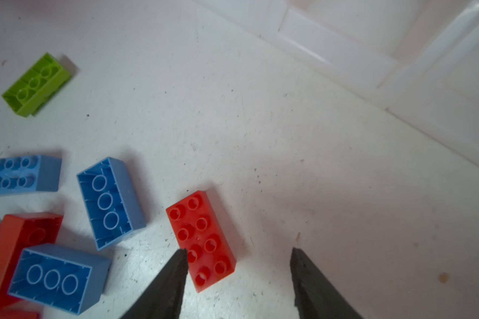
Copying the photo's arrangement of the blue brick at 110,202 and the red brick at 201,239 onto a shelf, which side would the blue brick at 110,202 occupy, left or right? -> Left.
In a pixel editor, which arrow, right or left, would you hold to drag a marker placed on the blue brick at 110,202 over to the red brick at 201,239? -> Right.
